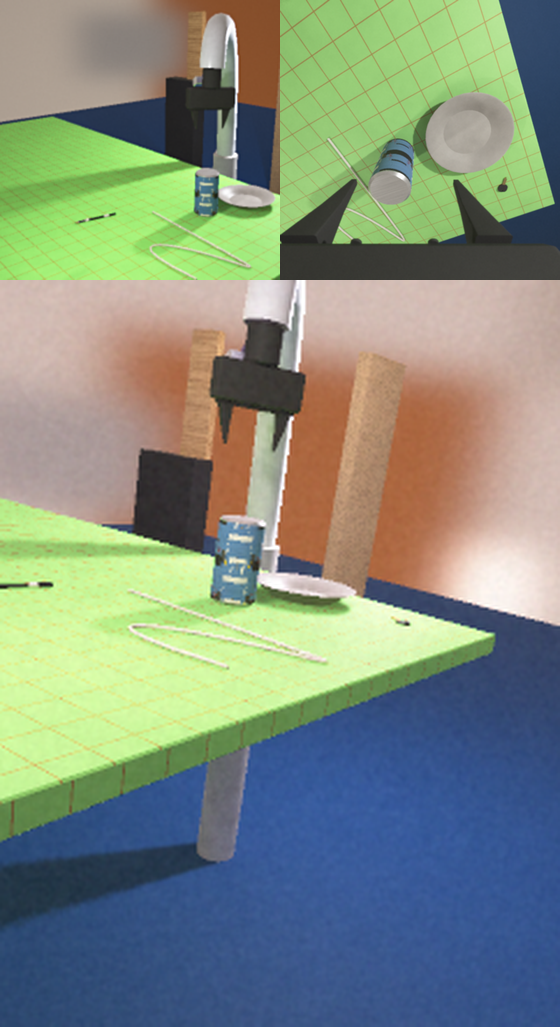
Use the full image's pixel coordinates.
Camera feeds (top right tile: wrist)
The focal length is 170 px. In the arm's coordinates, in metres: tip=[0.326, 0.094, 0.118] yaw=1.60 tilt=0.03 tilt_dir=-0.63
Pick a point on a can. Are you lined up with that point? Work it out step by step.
Can: at (393, 173)
Where the gripper would land: (415, 109)
Offset right in the picture ≈ -0.028 m
Offset up in the picture ≈ -0.062 m
Picture right, in the arm's axes = (cos(yaw), sin(yaw)) = (cos(1.60), sin(1.60)) = (-0.029, 1.000)
Picture up, in the arm's axes = (-sin(yaw), cos(yaw)) = (-1.000, -0.029)
Move = offset right · picture right + offset up · picture up = -0.028 · (-0.029, 1.000) + (-0.062) · (-1.000, -0.029) = (0.063, -0.026) m
Target = tip + move = (0.326, 0.094) + (0.063, -0.026) = (0.389, 0.068) m
Length of the move = √(0.063² + (-0.026)²) = 0.068 m
Lined up (within 0.02 m)? 0.068 ≥ 0.02, so no
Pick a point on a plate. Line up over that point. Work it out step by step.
Plate: at (469, 132)
Where the gripper would land: (415, 109)
Offset right in the picture ≈ 0.110 m
Offset up in the picture ≈ -0.046 m
Picture right, in the arm's axes = (cos(yaw), sin(yaw)) = (cos(1.60), sin(1.60)) = (-0.029, 1.000)
Picture up, in the arm's axes = (-sin(yaw), cos(yaw)) = (-1.000, -0.029)
Move = offset right · picture right + offset up · picture up = 0.110 · (-0.029, 1.000) + (-0.046) · (-1.000, -0.029) = (0.043, 0.111) m
Target = tip + move = (0.326, 0.094) + (0.043, 0.111) = (0.369, 0.205) m
Length of the move = √(0.043² + 0.111²) = 0.119 m
Lined up before moving (within 0.02 m)? 0.119 ≥ 0.02, so no
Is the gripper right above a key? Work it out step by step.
Key: at (503, 186)
Where the gripper would land: (415, 109)
Offset right in the picture ≈ 0.204 m
Offset up in the picture ≈ -0.180 m
Picture right, in the arm's axes = (cos(yaw), sin(yaw)) = (cos(1.60), sin(1.60)) = (-0.029, 1.000)
Picture up, in the arm's axes = (-sin(yaw), cos(yaw)) = (-1.000, -0.029)
Move = offset right · picture right + offset up · picture up = 0.204 · (-0.029, 1.000) + (-0.180) · (-1.000, -0.029) = (0.174, 0.209) m
Target = tip + move = (0.326, 0.094) + (0.174, 0.209) = (0.500, 0.303) m
Length of the move = √(0.174² + 0.209²) = 0.272 m
Lined up (within 0.02 m)? 0.272 ≥ 0.02, so no
